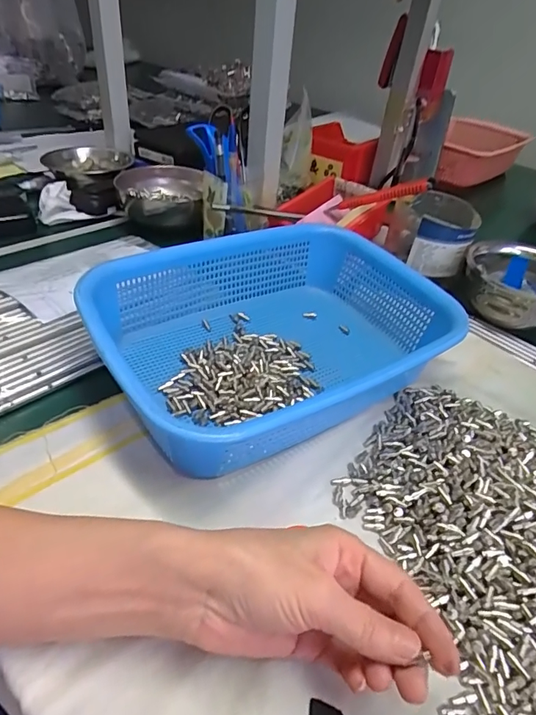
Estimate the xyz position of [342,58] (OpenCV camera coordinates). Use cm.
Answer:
(11.1, -44.6, 69.1)

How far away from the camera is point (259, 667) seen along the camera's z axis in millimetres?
234

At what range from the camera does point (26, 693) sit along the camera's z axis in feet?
0.718

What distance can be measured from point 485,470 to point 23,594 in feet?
0.936

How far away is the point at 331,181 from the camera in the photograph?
2.014 feet

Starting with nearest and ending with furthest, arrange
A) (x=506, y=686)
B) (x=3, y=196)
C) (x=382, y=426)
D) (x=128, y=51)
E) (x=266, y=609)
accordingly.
(x=266, y=609), (x=506, y=686), (x=382, y=426), (x=3, y=196), (x=128, y=51)

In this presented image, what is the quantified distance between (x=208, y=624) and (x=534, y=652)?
0.577 feet

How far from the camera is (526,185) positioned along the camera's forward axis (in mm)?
894

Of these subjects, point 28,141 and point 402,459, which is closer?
point 402,459

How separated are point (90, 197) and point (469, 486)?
54.8cm

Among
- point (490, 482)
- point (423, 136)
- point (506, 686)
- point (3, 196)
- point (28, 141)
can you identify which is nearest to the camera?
point (506, 686)

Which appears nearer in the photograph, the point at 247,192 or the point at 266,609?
the point at 266,609

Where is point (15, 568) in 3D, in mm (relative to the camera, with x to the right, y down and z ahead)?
(-115, 96, 212)

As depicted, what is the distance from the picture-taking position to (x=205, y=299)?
0.447 metres

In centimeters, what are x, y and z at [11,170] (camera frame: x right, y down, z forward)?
(-41.2, -30.0, 74.4)

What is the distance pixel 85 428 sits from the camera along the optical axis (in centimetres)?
34.4

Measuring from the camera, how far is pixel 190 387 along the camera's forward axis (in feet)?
1.223

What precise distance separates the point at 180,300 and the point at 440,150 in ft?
1.910

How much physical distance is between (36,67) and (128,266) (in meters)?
1.265

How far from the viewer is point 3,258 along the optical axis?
52.6cm

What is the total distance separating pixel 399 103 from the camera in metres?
0.699

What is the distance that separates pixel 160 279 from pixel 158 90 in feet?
2.261
